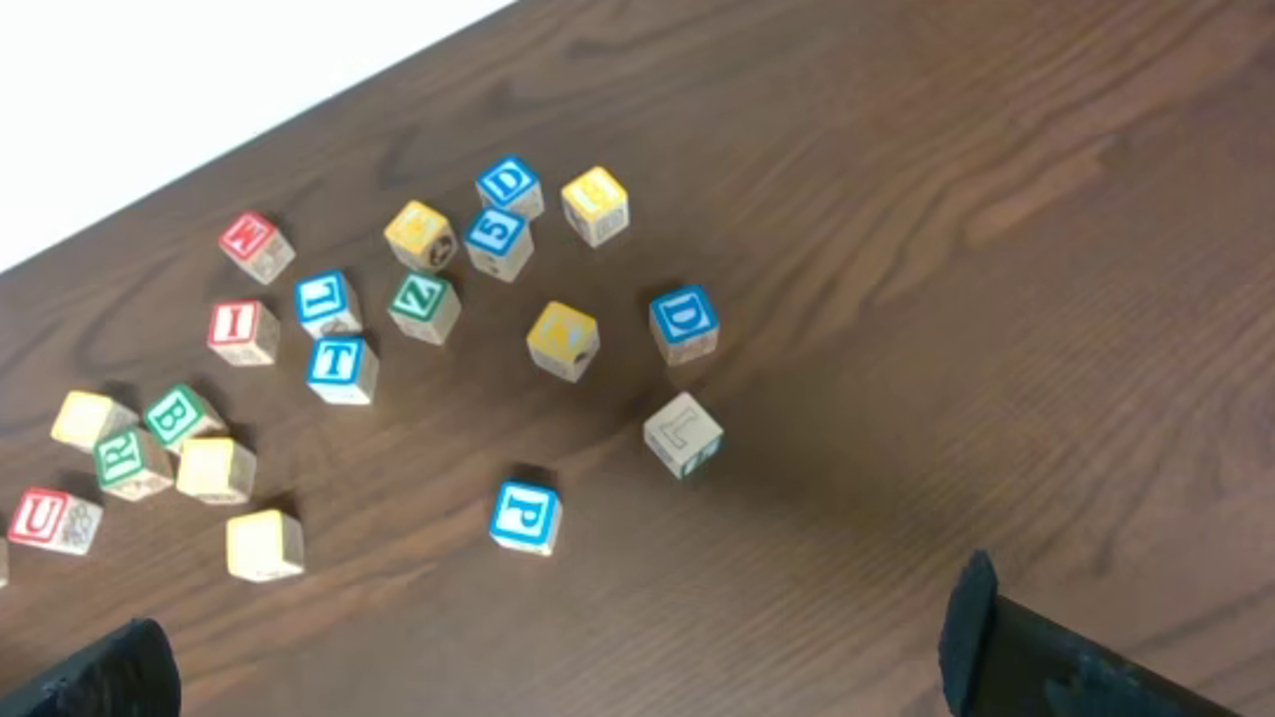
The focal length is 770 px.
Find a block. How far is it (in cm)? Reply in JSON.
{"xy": [681, 431], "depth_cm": 40.0}
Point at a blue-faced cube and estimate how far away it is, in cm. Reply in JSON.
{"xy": [346, 363], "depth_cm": 43.9}
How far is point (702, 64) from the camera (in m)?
0.529
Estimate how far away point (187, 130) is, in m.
0.525
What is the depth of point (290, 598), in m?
0.425
